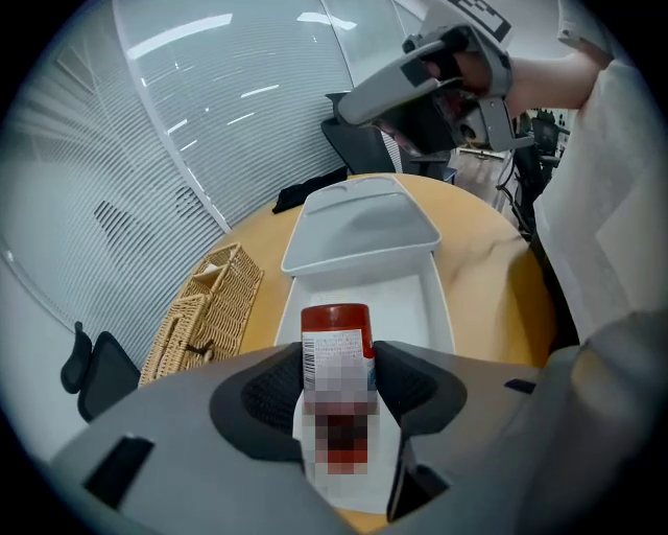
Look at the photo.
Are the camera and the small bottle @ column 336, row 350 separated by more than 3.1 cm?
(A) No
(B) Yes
B
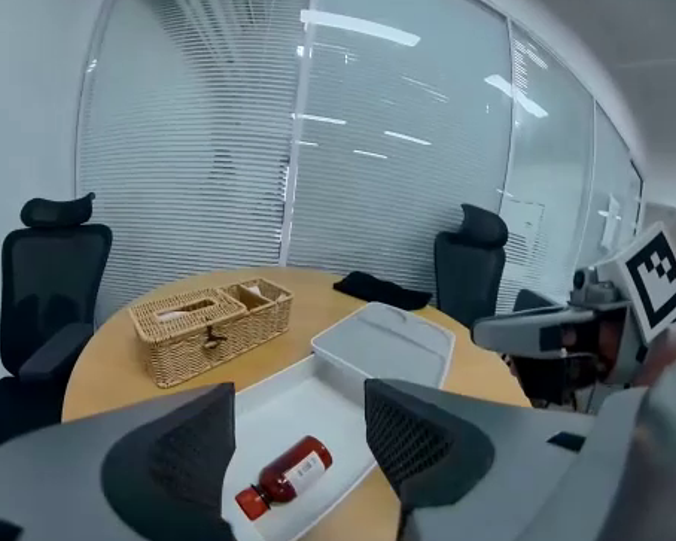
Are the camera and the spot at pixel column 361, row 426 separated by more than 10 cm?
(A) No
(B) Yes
B
